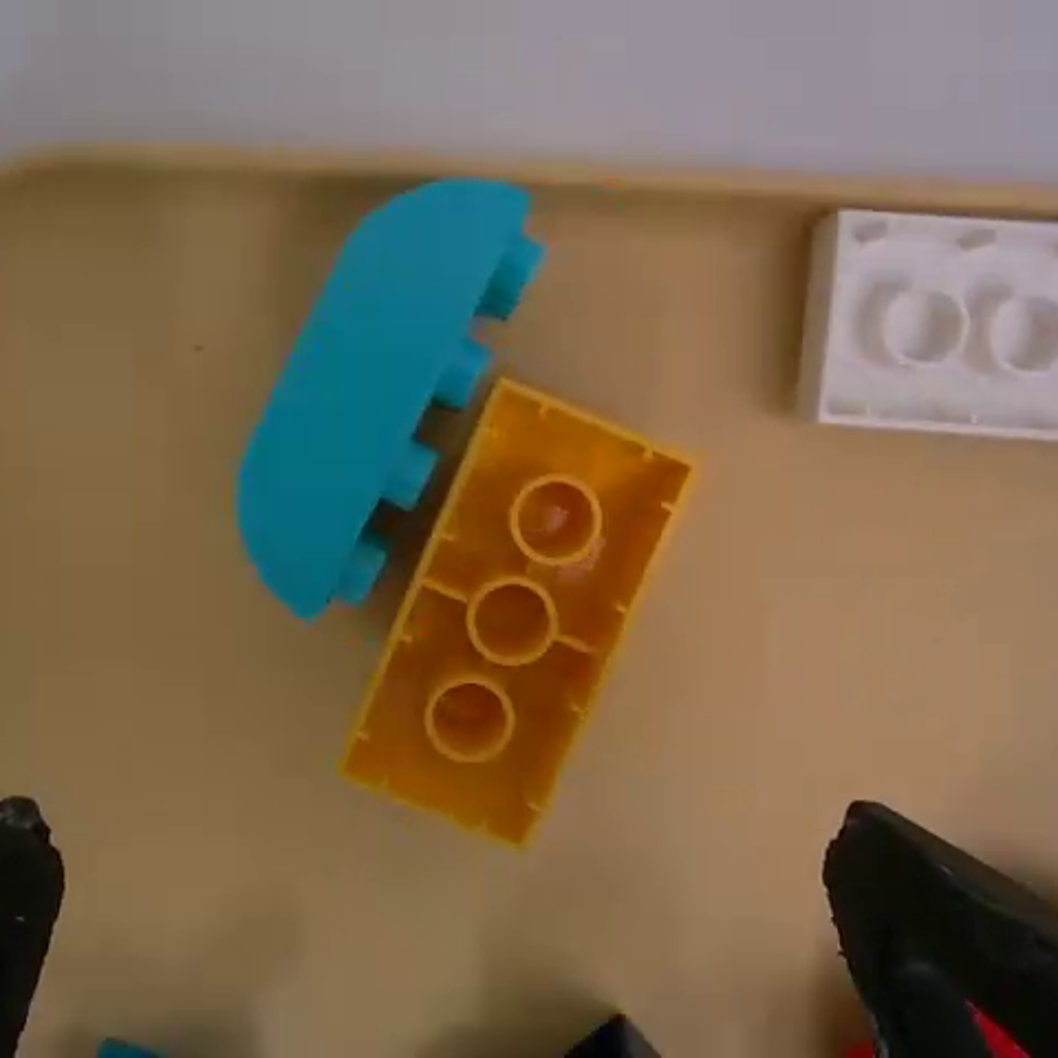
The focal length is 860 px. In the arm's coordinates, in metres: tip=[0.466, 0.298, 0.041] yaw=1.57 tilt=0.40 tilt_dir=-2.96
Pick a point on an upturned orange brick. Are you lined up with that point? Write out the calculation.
Upturned orange brick: at (516, 618)
Spot straight below the gripper: (456, 748)
Gap right in the picture ~ 0.009 m
Gap up in the picture ~ 0.019 m
Picture right, in the arm's axes = (cos(yaw), sin(yaw)) = (cos(1.57), sin(1.57)) = (0.001, 1.000)
Picture up, in the arm's axes = (-sin(yaw), cos(yaw)) = (-1.000, 0.001)
Move = gap right * picture right + gap up * picture up = 0.009 * (0.001, 1.000) + 0.019 * (-1.000, 0.001) = (-0.019, 0.009) m
New position = tip + move = (0.466, 0.298) + (-0.019, 0.009) = (0.447, 0.307) m
Length of the move = sqrt((-0.019)**2 + 0.009**2) = 0.021 m
Lined up (within 0.02 m)? 0.021 >= 0.02, so no
